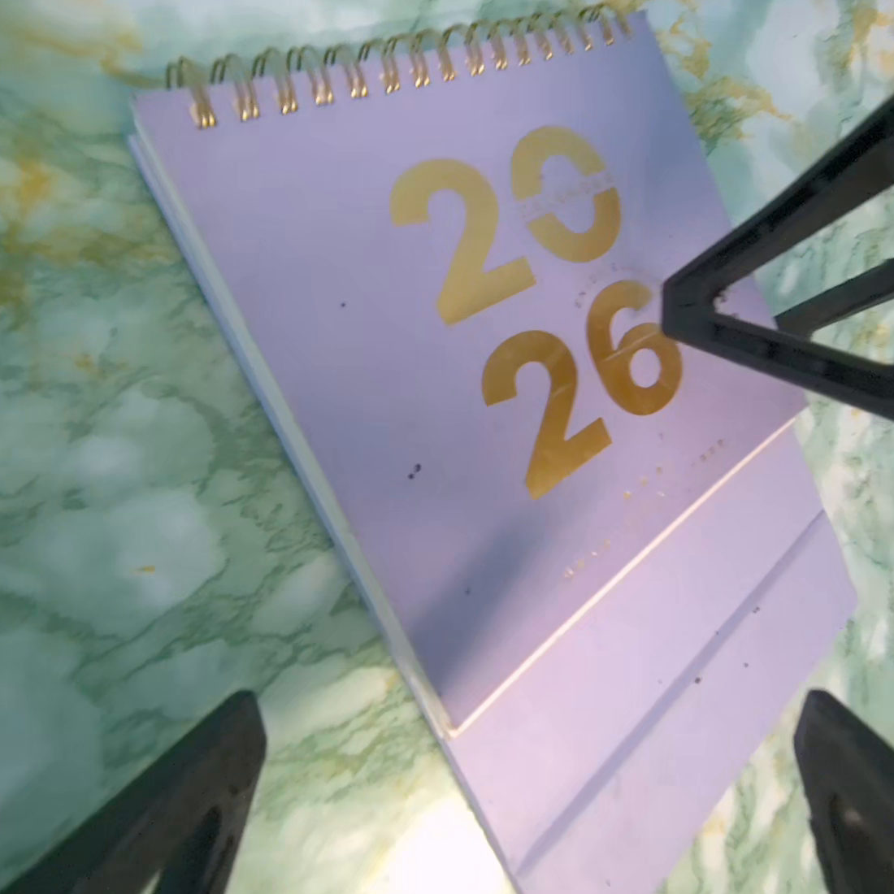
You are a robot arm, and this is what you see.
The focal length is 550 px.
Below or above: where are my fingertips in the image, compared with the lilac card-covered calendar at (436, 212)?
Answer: below
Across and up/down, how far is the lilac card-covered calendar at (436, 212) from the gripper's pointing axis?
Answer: 2.1 cm to the left / 6.8 cm up
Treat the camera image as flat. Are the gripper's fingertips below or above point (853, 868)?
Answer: above
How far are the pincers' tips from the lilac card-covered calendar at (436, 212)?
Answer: 10.9 cm
